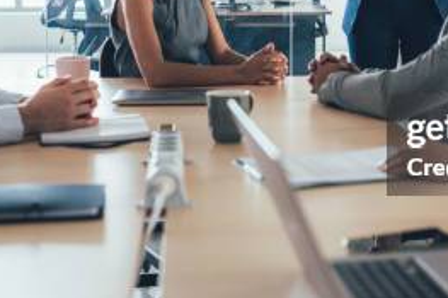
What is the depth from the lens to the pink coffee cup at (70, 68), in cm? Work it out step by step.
Edges: (54, 66), (90, 66)
Real size across the view ≈ 9.6 cm
Apparent size = 90 - 54 = 36 px
Focal length ≈ 890 px
Depth = focal length * real size / apparent size = 890 * 9.6 / 36 = 237.3 cm
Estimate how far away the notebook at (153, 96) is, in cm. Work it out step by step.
Edges: (112, 96), (206, 96)
Real size across the view ≈ 25.8 cm
Apparent size = 206 - 112 = 94 px
Depth = focal length * real size / apparent size = 890 * 25.8 / 94 = 244.3 cm
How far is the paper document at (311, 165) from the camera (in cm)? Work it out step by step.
Edges: (240, 168), (386, 159)
Real size across the view ≈ 27.5 cm
Apparent size = sqrt((386 - 240)^2 + (168 - 159)^2) = 146 px
Depth = focal length * real size / apparent size = 890 * 27.5 / 146 = 167.6 cm
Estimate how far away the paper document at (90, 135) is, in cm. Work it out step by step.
Edges: (40, 143), (148, 124)
Real size across the view ≈ 23.6 cm
Apparent size = sqrt((148 - 40)^2 + (143 - 124)^2) = 110 px
Depth = focal length * real size / apparent size = 890 * 23.6 / 110 = 190.9 cm
